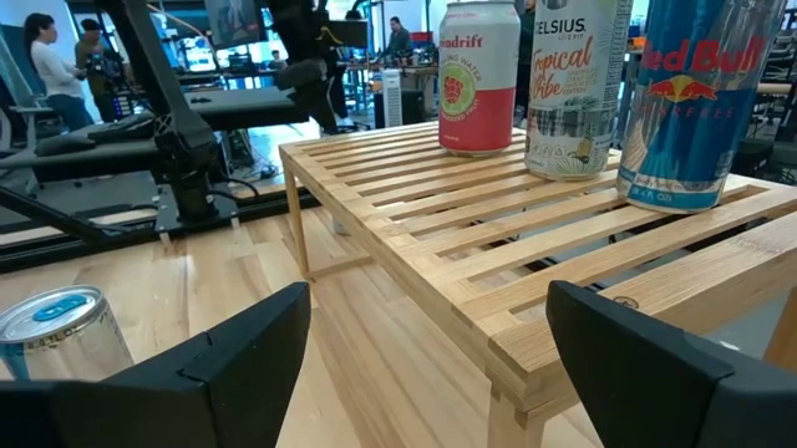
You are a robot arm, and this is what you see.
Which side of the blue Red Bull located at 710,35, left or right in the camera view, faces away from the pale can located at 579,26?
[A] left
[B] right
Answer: [B] right
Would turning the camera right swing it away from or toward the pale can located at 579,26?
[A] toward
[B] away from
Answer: [A] toward
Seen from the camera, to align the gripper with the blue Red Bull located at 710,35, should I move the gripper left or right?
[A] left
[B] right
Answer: [B] right
